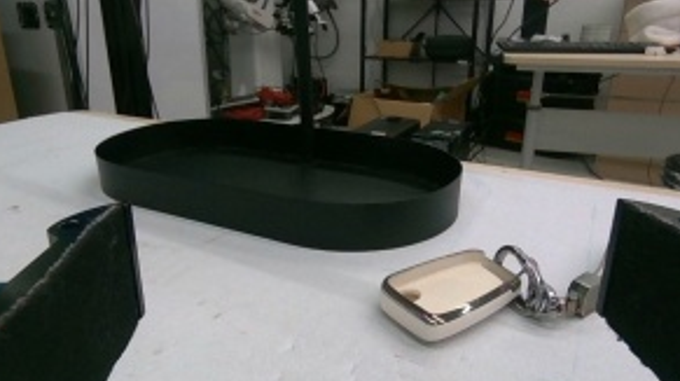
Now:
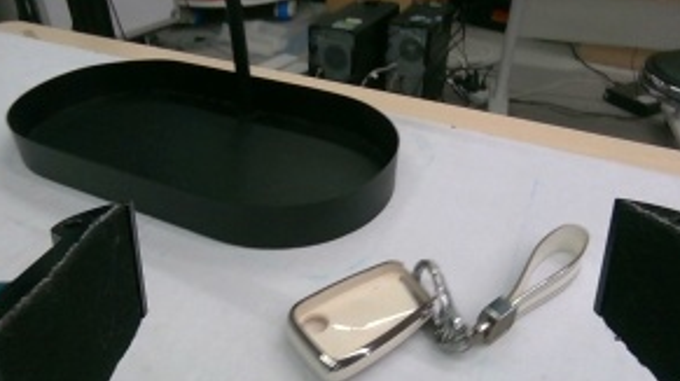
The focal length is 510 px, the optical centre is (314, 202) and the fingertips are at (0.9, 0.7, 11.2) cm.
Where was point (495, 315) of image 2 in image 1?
[585, 284]
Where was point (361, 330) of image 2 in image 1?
[454, 299]
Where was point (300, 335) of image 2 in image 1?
[397, 297]
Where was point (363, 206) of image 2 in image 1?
[432, 216]
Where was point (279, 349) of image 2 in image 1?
[372, 320]
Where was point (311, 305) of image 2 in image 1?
[403, 279]
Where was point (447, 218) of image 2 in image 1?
[514, 232]
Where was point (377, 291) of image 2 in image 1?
[463, 272]
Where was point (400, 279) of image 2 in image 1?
[482, 265]
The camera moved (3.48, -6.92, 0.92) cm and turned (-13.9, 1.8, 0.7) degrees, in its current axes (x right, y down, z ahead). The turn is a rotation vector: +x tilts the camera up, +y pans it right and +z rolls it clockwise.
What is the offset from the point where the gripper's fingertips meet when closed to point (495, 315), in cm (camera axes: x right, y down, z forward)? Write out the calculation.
Match in image 1: (585, 284)
Lens distortion: small
Without the rotation = (585, 284) rotated by (13.9, -1.8, -0.7) degrees = (563, 156)
Disparity in y = 156 − 315 = -159 px
Pixels from centre = 156 − 202 = -46 px
Depth = (focal length × move down − pixels from centre × move ahead) / disparity = (510 × (-6.92) − (-46) × 0.92) / (-159) = (-3529.2 − (-42.32)) / (-159) = -3486.88 / (-159) = 21.9 cm
Right of the camera = (x − centre x) × depth / focal length = (495 − 314) × 21.9 / 510 = 7.8 cm
Down from the camera = (y − centre y) × depth / focal length = (315 − 202) × 21.9 / 510 = 4.9 cm
Offset = (right, down, depth) − fingertips = (7.8, 4.9, 21.9) − (0.9, 0.7, 11.2) = (6.9, 4.2, 10.7) cm
Between the fingers? no
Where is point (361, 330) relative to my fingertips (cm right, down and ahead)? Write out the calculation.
Match in image 1: (454, 299)
Lens distortion: small
Without the rotation = (454, 299) rotated by (13.9, -1.8, -0.7) degrees = (435, 172)
Disparity in y = 172 − 330 = -158 px
Pixels from centre = 172 − 202 = -30 px
Depth = (focal length × move down − pixels from centre × move ahead) / disparity = (510 × (-6.92) − (-30) × 0.92) / (-158) = (-3529.2 − (-27.6)) / (-158) = -3501.6 / (-158) = 22.2 cm
Right of the camera = (x − centre x) × depth / focal length = (361 − 314) × 22.2 / 510 = 2.0 cm
Down from the camera = (y − centre y) × depth / focal length = (330 − 202) × 22.2 / 510 = 5.6 cm
Offset = (right, down, depth) − fingertips = (2.0, 5.6, 22.2) − (0.9, 0.7, 11.2) = (1.1, 4.9, 11.0) cm
Between the fingers? no
